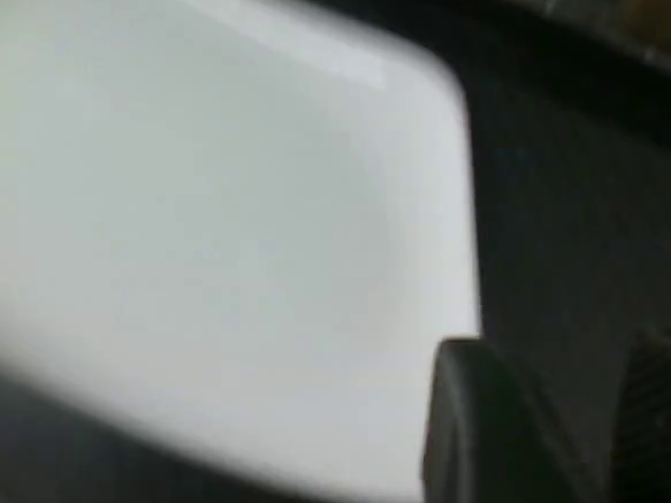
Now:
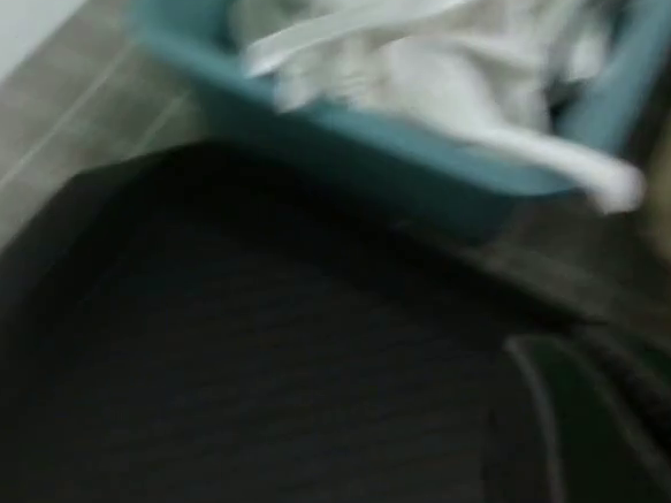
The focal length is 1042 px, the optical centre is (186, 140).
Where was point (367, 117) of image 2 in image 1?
out of view
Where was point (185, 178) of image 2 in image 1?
out of view
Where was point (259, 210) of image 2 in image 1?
out of view
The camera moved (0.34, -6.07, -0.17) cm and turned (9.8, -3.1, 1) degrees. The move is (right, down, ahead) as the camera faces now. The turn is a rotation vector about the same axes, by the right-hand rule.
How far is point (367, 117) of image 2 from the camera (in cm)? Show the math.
In image 1: out of view, so can't triangulate
Depth ≈ 45.1 cm
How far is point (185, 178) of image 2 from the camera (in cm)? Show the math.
In image 1: out of view, so can't triangulate
Depth ≈ 53.8 cm
